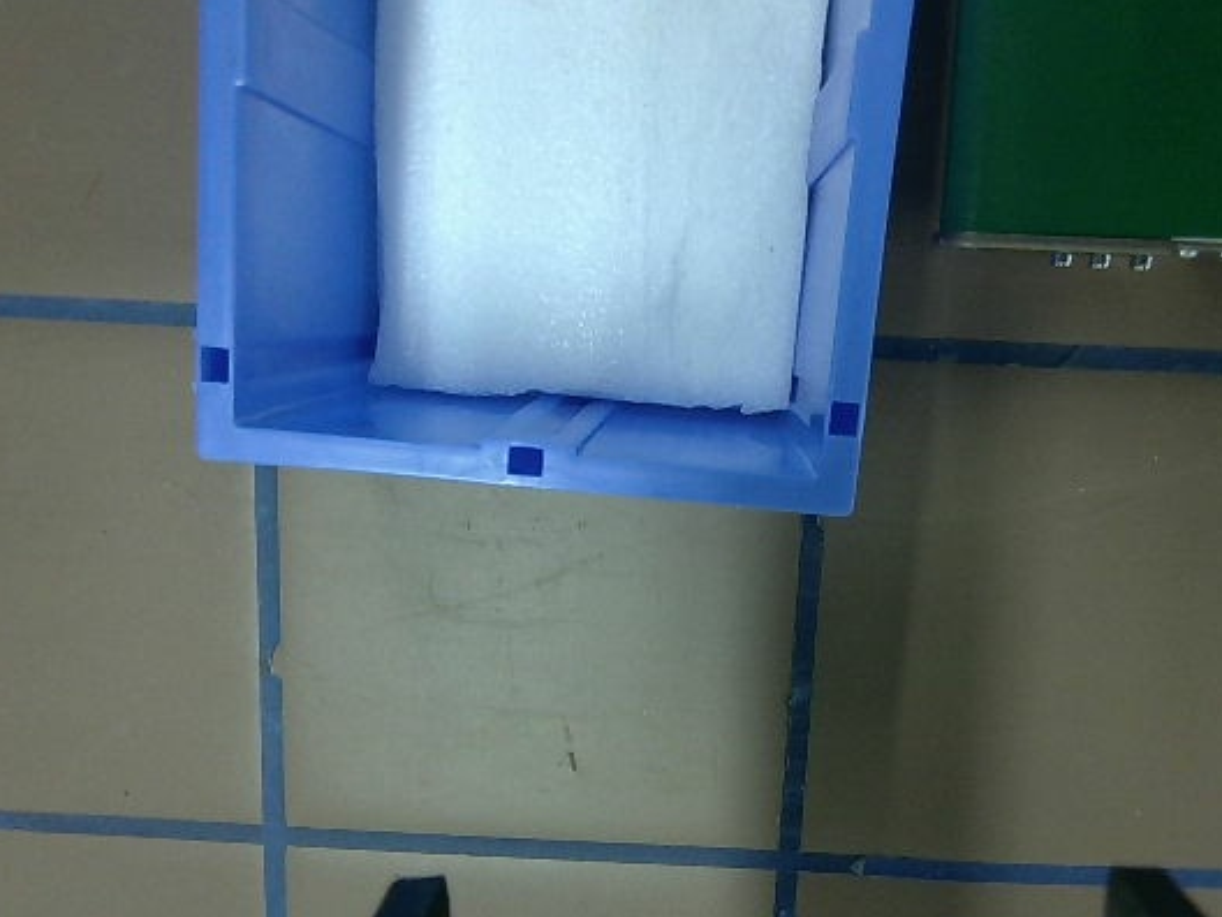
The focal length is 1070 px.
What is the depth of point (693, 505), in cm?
46.5
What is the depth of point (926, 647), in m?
0.476
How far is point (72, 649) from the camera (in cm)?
48.0
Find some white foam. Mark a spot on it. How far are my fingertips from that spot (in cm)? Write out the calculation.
Where the fingertips would meet: pixel (769, 901), depth ≈ 16.0 cm
White foam: pixel (595, 119), depth ≈ 40.3 cm
Ahead = object depth - fingertip depth = 40.3 - 16.0 = 24.3 cm
Right of the fingertips ≈ -4.7 cm
Down from the fingertips ≈ -20.7 cm
Straight-line distance = √(ahead² + right² + down²) = √(24.3² + (-4.7)² + (-20.7)²) = 32.3 cm
